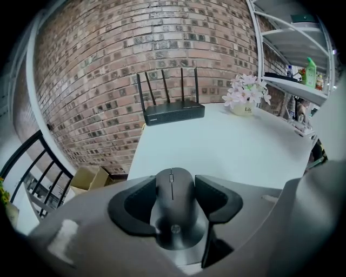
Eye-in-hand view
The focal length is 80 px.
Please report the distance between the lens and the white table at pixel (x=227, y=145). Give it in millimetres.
180 millimetres.
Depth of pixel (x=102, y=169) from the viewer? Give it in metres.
0.683 metres.
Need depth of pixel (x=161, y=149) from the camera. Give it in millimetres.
192 millimetres.
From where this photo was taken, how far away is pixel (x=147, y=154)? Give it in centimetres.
18.0 centimetres.
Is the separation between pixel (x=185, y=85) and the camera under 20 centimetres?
No.
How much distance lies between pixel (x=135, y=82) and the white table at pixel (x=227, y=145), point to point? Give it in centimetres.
55.5 centimetres.
